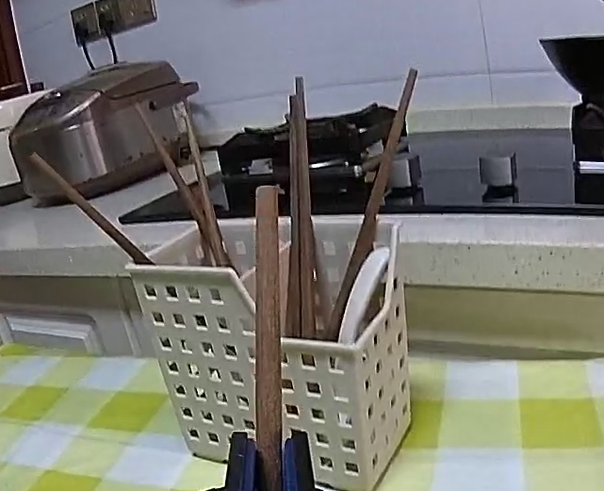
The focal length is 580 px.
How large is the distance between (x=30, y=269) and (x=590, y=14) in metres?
0.944

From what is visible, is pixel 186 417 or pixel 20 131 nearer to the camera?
pixel 186 417

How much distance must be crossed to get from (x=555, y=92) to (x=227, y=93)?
650 millimetres

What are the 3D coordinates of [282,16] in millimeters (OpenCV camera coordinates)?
(-34, -449, 1076)

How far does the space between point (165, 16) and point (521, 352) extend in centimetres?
104.8

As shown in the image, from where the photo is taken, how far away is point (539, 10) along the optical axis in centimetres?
86.9

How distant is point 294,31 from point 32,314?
70.0cm

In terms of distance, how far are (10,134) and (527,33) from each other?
3.014 feet

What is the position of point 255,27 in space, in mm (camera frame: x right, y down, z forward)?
(-87, -437, 1105)

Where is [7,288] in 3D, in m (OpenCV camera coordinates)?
(-0.444, 0.057, 0.797)

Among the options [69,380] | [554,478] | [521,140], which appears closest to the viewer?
[554,478]

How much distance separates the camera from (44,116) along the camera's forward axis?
91.2 centimetres

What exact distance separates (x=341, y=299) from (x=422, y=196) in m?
0.252

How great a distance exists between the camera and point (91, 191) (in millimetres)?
945

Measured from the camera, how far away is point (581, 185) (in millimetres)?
538

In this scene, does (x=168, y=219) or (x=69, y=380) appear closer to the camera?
(x=69, y=380)

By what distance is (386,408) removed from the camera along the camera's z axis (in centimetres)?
33.5

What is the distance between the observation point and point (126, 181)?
98.1cm

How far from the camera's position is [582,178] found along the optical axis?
56.0 centimetres

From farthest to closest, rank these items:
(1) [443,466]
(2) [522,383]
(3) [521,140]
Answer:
(3) [521,140] → (2) [522,383] → (1) [443,466]

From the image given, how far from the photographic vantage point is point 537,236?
0.435 m

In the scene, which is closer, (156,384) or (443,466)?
(443,466)

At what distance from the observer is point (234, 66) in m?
1.157
